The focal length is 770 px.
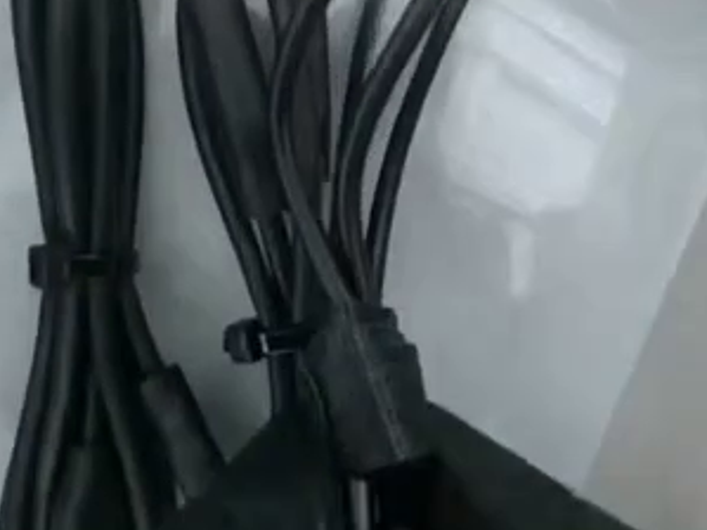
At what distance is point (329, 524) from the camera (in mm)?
94

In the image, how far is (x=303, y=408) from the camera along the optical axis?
100 mm

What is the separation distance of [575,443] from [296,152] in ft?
0.231

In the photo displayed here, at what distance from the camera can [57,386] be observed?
10.8 cm

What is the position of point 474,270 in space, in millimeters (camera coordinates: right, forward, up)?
(19, 128, -1)

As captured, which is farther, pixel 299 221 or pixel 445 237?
pixel 445 237

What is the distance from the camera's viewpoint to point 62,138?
0.102 m

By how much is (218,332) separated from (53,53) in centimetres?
4.8

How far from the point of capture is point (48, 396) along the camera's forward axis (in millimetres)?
109

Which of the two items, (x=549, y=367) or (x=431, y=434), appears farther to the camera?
(x=549, y=367)

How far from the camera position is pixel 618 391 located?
131mm

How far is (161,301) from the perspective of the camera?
4.75 inches

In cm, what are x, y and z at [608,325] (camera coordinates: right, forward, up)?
(4.2, 13.0, -1.0)

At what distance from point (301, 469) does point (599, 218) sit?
7.1cm

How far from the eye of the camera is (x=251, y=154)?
0.106 meters

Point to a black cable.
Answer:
[346,235]

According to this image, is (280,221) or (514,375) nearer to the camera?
(280,221)
